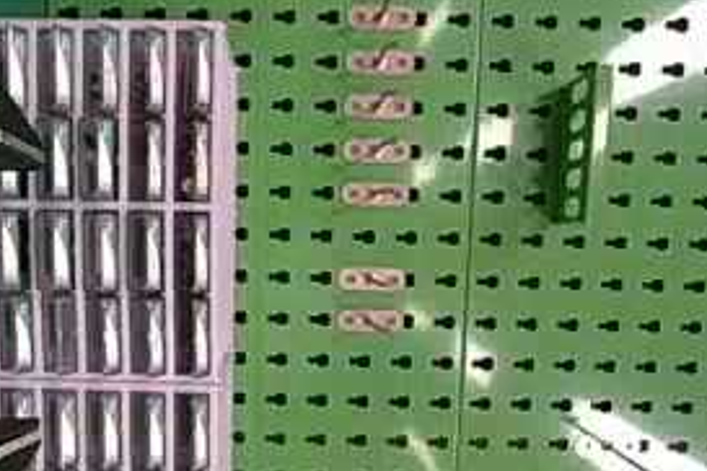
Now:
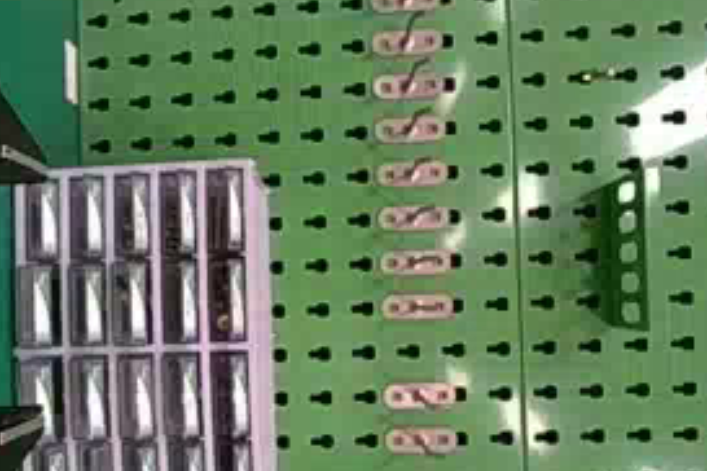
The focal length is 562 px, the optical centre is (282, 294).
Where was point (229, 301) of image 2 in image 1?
[194, 163]
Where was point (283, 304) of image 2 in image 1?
[247, 184]
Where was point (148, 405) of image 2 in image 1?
[112, 260]
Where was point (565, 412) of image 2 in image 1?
[504, 301]
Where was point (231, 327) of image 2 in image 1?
[195, 188]
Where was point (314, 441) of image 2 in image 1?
[270, 317]
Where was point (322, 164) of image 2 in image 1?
[292, 47]
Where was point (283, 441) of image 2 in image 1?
[241, 316]
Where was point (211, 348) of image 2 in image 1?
[175, 207]
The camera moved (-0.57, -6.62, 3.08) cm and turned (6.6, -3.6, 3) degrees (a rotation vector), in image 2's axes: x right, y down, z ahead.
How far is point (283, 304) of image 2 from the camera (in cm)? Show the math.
Match in image 1: (247, 184)
Lens distortion: small
Without the rotation = (247, 184) rotated by (-6.6, 3.6, -3) degrees = (279, 251)
Shift in y = 251 - 304 = -53 px
Pixels from centre = 251 - 294 = -43 px
Depth = (focal length * move down - pixels from centre * move ahead) / shift = (562 * (-6.62) - (-43) * 3.08) / (-53) = (-3720.44 - (-132.44)) / (-53) = -3588 / (-53) = 67.7 cm
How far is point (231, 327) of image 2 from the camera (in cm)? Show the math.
Match in image 1: (195, 188)
Lens distortion: small
Without the rotation = (195, 188) rotated by (-6.6, 3.6, -3) degrees = (228, 258)
Shift in y = 258 - 327 = -69 px
Pixels from centre = 258 - 294 = -36 px
Depth = (focal length * move down - pixels from centre * move ahead) / shift = (562 * (-6.62) - (-36) * 3.08) / (-69) = (-3720.44 - (-110.88)) / (-69) = -3609.56 / (-69) = 52.3 cm
